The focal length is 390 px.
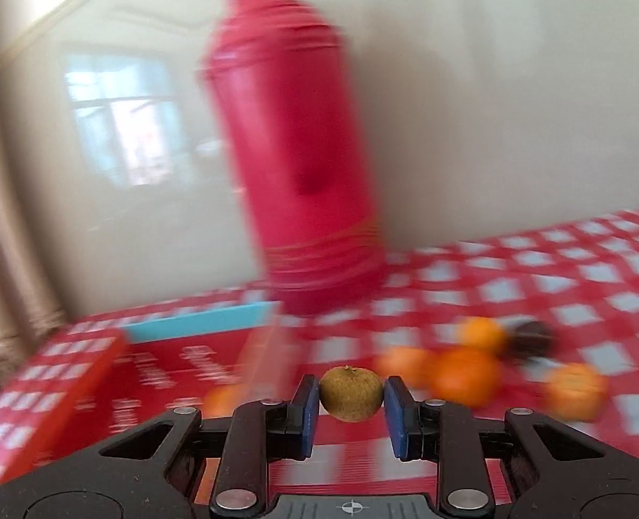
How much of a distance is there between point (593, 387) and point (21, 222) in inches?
31.97

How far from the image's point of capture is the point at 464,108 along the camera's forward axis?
1.478 feet

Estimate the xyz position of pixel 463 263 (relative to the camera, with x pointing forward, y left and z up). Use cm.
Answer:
(42.1, -16.0, -0.3)

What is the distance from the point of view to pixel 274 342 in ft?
0.967

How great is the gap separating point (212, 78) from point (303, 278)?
222 mm

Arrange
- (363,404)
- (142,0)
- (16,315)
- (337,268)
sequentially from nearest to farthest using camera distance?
(363,404) < (337,268) < (142,0) < (16,315)

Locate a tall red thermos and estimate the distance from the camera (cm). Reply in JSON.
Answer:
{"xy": [300, 147], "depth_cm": 34.2}

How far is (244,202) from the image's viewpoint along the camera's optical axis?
1.312ft

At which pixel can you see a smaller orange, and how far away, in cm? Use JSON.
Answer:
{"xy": [481, 335], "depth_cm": 25.8}

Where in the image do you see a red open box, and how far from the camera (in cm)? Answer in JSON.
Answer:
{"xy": [89, 378], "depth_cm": 29.0}

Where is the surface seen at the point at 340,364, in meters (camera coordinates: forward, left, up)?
(0.312, -0.017, -0.085)

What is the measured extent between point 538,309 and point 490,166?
0.238m

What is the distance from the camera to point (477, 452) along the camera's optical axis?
0.231 feet

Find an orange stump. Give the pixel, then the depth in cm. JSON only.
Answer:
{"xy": [576, 392], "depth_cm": 18.0}

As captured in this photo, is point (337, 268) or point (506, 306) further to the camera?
point (337, 268)

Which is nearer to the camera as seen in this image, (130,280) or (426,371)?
(426,371)

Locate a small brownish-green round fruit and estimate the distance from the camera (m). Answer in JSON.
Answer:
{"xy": [351, 394], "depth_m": 0.128}

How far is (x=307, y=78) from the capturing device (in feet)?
1.076

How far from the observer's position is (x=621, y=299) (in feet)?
0.891

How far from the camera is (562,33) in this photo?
38.7cm

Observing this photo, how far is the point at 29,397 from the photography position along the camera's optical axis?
0.376 meters

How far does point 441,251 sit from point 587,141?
0.267 metres
